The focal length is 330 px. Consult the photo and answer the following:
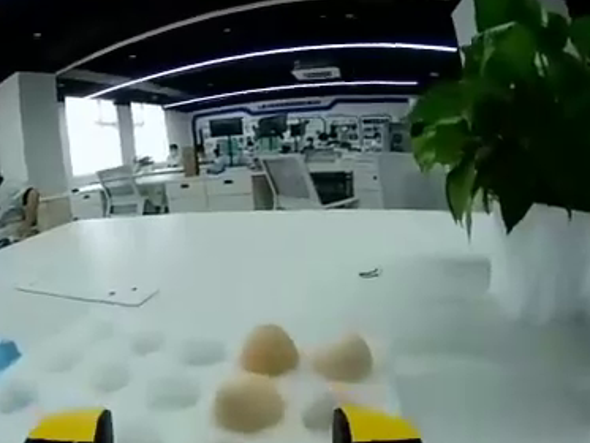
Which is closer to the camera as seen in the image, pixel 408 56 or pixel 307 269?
pixel 307 269

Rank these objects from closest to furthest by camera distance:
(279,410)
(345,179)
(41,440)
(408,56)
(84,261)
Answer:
(41,440), (279,410), (84,261), (345,179), (408,56)

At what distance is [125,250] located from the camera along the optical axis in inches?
24.49

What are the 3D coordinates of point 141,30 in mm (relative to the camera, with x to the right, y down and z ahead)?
(-1728, -2445, 3337)

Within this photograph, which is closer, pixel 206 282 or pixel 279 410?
pixel 279 410

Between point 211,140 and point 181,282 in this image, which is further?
point 211,140

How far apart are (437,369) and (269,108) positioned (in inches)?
237.88

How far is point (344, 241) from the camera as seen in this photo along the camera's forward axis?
2.020 ft

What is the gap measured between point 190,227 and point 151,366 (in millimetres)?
611

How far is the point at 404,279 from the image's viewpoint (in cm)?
43.0

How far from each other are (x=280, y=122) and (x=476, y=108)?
5.51m

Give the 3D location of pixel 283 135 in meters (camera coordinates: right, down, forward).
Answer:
(-0.150, -1.462, 5.551)

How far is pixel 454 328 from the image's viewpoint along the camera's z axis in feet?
0.98

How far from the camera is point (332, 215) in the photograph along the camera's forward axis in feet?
2.71

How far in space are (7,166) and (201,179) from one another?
302.3 centimetres

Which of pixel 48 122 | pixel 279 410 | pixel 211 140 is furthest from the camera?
pixel 211 140

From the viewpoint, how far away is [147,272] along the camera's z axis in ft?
1.60

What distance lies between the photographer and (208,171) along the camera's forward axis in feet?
9.96

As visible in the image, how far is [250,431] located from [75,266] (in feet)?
1.80

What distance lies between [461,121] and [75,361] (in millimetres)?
388

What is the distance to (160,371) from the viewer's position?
20.4 cm

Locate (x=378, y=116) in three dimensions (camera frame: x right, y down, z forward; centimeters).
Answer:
(157.0, -190.0, 573.4)

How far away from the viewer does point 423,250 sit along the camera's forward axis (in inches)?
21.24
